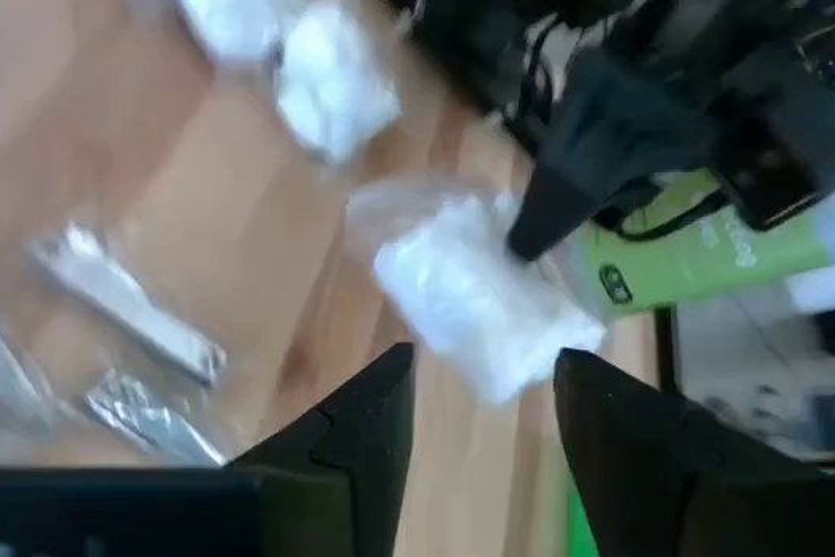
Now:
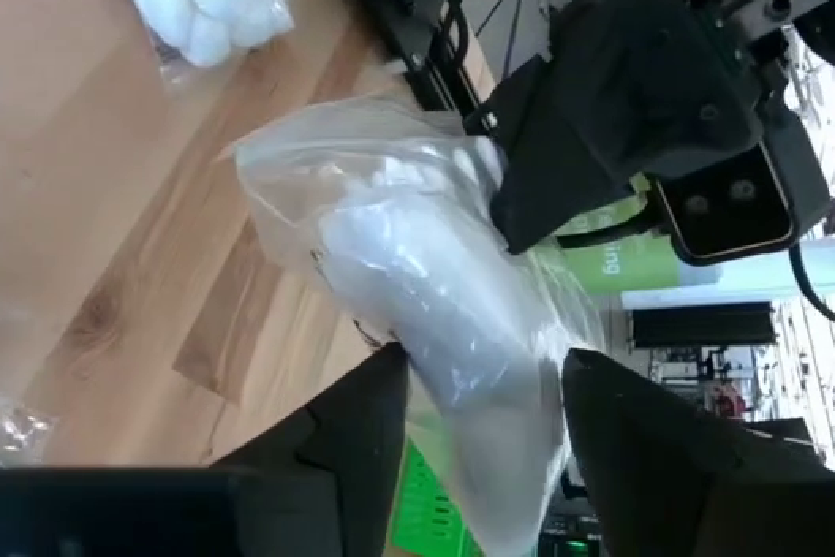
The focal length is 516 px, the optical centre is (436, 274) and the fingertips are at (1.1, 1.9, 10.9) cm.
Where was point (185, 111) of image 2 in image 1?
[334, 196]
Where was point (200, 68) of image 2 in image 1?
[339, 164]
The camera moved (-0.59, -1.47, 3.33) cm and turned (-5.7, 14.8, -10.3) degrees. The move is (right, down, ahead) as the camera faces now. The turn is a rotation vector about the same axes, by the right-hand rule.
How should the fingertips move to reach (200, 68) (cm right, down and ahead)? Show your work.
Same point in image 1: (339, 164)
Lens distortion: small, but the point shifts too little to triangulate reliably
Depth by eye ≈ 23.9 cm
Right of the camera ≈ -11.1 cm
Down from the camera ≈ -9.6 cm
Offset = (right, down, depth) − fingertips = (-11.1, -9.6, 23.9) − (1.1, 1.9, 10.9) = (-12.2, -11.5, 13.0) cm
Between the fingers? no
